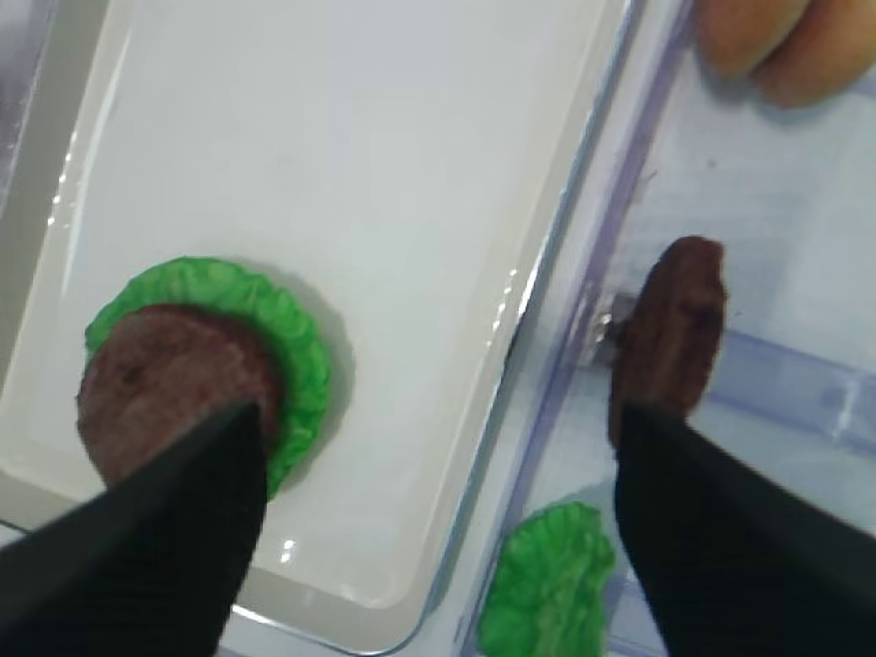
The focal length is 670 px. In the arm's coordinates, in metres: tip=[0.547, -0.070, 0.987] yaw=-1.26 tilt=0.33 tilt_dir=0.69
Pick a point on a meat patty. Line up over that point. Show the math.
Meat patty: pixel (171, 363)
Going straight down, the gripper lands at: (491, 331)
Gap right in the picture ≈ -0.136 m
Gap up in the picture ≈ -0.011 m
Picture right, in the arm's axes = (cos(yaw), sin(yaw)) = (cos(-1.26), sin(-1.26)) = (0.306, -0.952)
Picture up, in the arm's axes = (-sin(yaw), cos(yaw)) = (0.952, 0.306)
Move = gap right × picture right + gap up × picture up = -0.136 × (0.306, -0.952) + (-0.011) × (0.952, 0.306) = (-0.052, 0.126) m
Target = tip + move = (0.547, -0.070) + (-0.052, 0.126) = (0.495, 0.056) m
Length of the move = √((-0.052)² + 0.126²) = 0.136 m
Already lined up (within 0.02 m)? 0.136 ≥ 0.02, so no
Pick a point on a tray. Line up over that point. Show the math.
Tray: pixel (375, 153)
Going straight down, the gripper lands at: (491, 331)
Gap right in the picture ≈ -0.055 m
Gap up in the picture ≈ 0.084 m
Picture right, in the arm's axes = (cos(yaw), sin(yaw)) = (cos(-1.26), sin(-1.26)) = (0.306, -0.952)
Picture up, in the arm's axes = (-sin(yaw), cos(yaw)) = (0.952, 0.306)
Move = gap right × picture right + gap up × picture up = -0.055 × (0.306, -0.952) + 0.084 × (0.952, 0.306) = (0.063, 0.078) m
Target = tip + move = (0.547, -0.070) + (0.063, 0.078) = (0.610, 0.008) m
Length of the move = √(0.063² + 0.078²) = 0.100 m
Already lined up (within 0.02 m)? 0.100 ≥ 0.02, so no
